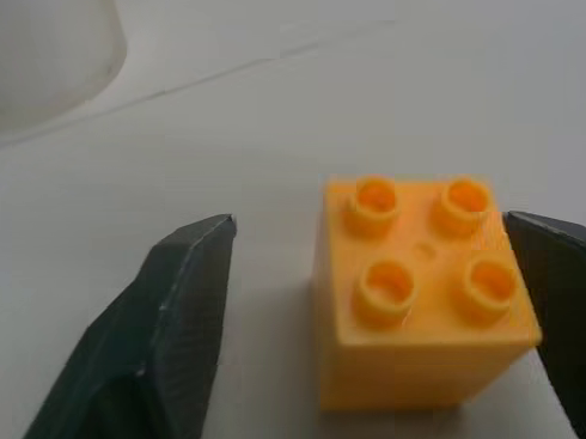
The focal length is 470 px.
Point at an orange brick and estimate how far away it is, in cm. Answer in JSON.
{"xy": [425, 291], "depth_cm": 7.6}
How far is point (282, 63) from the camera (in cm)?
16.8
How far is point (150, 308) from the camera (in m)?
0.063
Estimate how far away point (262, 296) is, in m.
0.103
